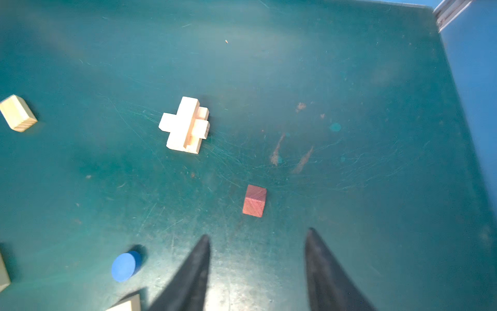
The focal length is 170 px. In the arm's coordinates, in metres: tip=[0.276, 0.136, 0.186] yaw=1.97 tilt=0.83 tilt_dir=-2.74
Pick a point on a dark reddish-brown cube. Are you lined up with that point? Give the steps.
Dark reddish-brown cube: pixel (254, 200)
Going straight down, the gripper lands at: (247, 224)
Error right in the picture: about 0.010 m
Error up in the picture: about 0.032 m
Picture right, in the arm's axes = (cos(yaw), sin(yaw)) = (cos(1.97), sin(1.97)) = (-0.389, 0.921)
Picture up, in the arm's axes = (-sin(yaw), cos(yaw)) = (-0.921, -0.389)
Move = error right * picture right + error up * picture up = 0.010 * (-0.389, 0.921) + 0.032 * (-0.921, -0.389) = (-0.033, -0.003) m
Target = tip + move = (0.276, 0.136) + (-0.033, -0.003) = (0.243, 0.133) m
Length of the move = sqrt((-0.033)^2 + (-0.003)^2) = 0.033 m
Lined up (within 0.02 m)? 0.033 >= 0.02, so no
